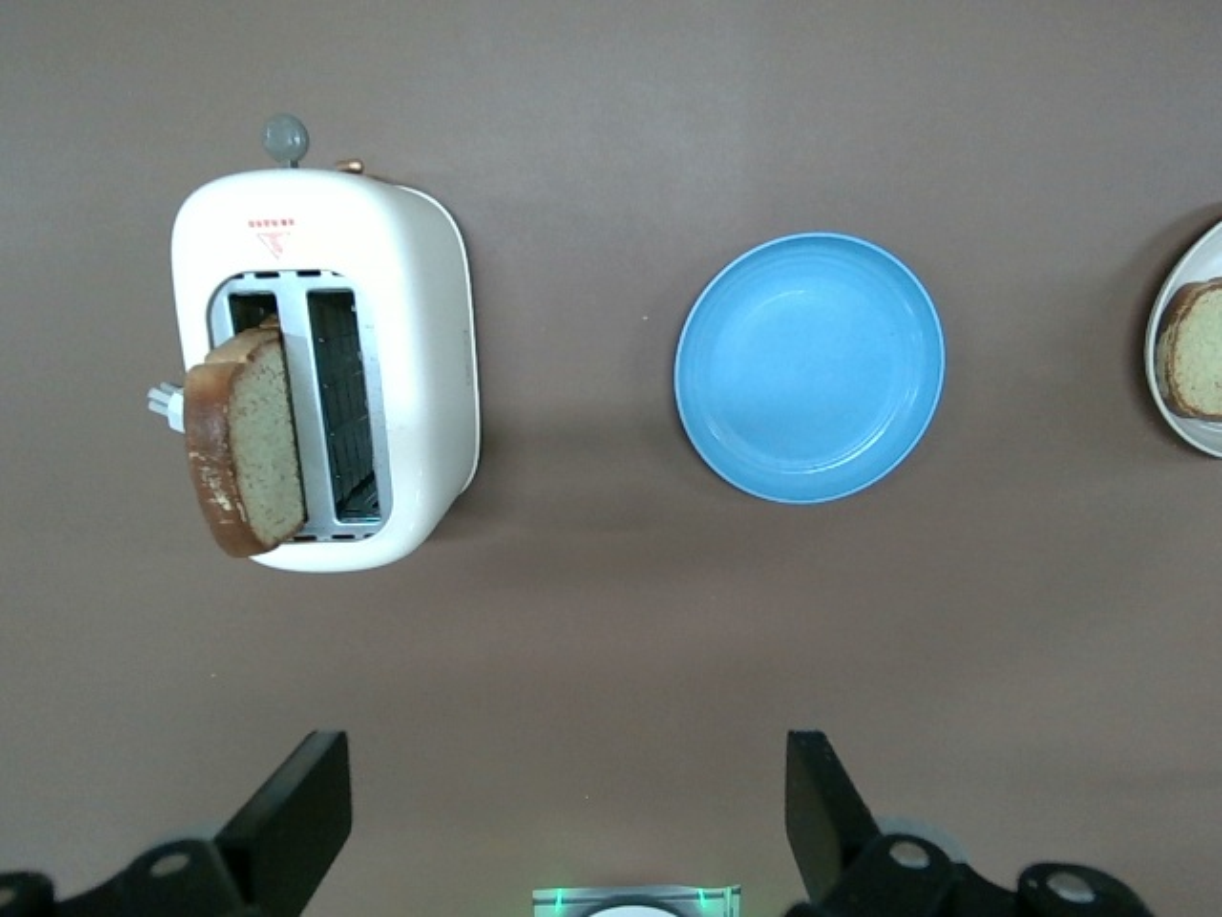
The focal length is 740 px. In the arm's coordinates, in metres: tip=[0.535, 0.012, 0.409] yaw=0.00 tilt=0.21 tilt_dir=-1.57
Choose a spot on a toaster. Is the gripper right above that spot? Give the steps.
Toaster: pixel (346, 256)
Going straight down, the gripper lands at: (602, 390)
Offset right in the picture ≈ -0.127 m
Offset up in the picture ≈ 0.103 m
Picture right, in the arm's axes = (cos(yaw), sin(yaw)) = (cos(0.00), sin(0.00)) = (1.000, 0.000)
Picture up, in the arm's axes = (-sin(yaw), cos(yaw)) = (0.000, 1.000)
Move = offset right × picture right + offset up × picture up = -0.127 × (1.000, 0.000) + 0.103 × (0.000, 1.000) = (-0.127, 0.103) m
Goal = tip + move = (0.535, 0.012) + (-0.127, 0.103) = (0.408, 0.115) m
Length of the move = √((-0.127)² + 0.103²) = 0.164 m
Lined up (within 0.02 m)? 0.164 ≥ 0.02, so no
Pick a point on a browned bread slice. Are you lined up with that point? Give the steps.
Browned bread slice: pixel (243, 459)
Going straight down, the gripper lands at: (602, 390)
Offset right in the picture ≈ -0.166 m
Offset up in the picture ≈ 0.013 m (measured in the arm's xy plane; from this camera angle, the point appears below the landing spot)
Picture right, in the arm's axes = (cos(yaw), sin(yaw)) = (cos(0.00), sin(0.00)) = (1.000, 0.000)
Picture up, in the arm's axes = (-sin(yaw), cos(yaw)) = (0.000, 1.000)
Move = offset right × picture right + offset up × picture up = -0.166 × (1.000, 0.000) + 0.013 × (0.000, 1.000) = (-0.166, 0.013) m
Goal = tip + move = (0.535, 0.012) + (-0.166, 0.013) = (0.369, 0.025) m
Length of the move = √((-0.166)² + 0.013²) = 0.167 m
Lined up (within 0.02 m)? 0.167 ≥ 0.02, so no
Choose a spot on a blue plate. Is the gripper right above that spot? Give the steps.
Blue plate: pixel (812, 352)
Going straight down, the gripper lands at: (602, 390)
Offset right in the picture ≈ 0.158 m
Offset up in the picture ≈ 0.026 m
Picture right, in the arm's axes = (cos(yaw), sin(yaw)) = (cos(0.00), sin(0.00)) = (1.000, 0.000)
Picture up, in the arm's axes = (-sin(yaw), cos(yaw)) = (0.000, 1.000)
Move = offset right × picture right + offset up × picture up = 0.158 × (1.000, 0.000) + 0.026 × (0.000, 1.000) = (0.158, 0.026) m
Goal = tip + move = (0.535, 0.012) + (0.158, 0.026) = (0.693, 0.038) m
Length of the move = √(0.158² + 0.026²) = 0.160 m
Lined up (within 0.02 m)? 0.160 ≥ 0.02, so no
